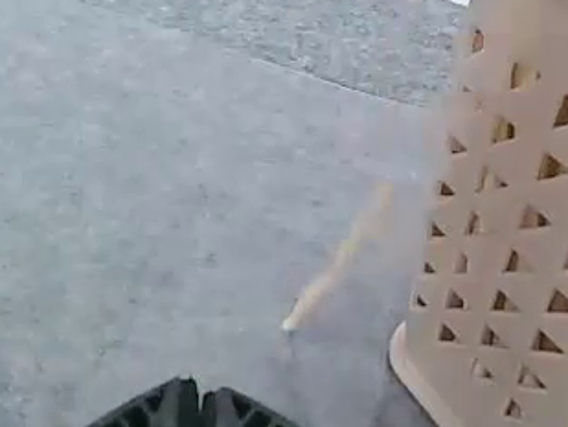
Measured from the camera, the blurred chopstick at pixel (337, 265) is 32.0 centimeters away.
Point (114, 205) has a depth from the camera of 33.6 centimeters.
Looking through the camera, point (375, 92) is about 40.6 centimeters away.
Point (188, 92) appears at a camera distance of 39.6 centimeters.
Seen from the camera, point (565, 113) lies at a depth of 17.9 centimeters.
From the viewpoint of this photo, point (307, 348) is 28.8 centimeters away.
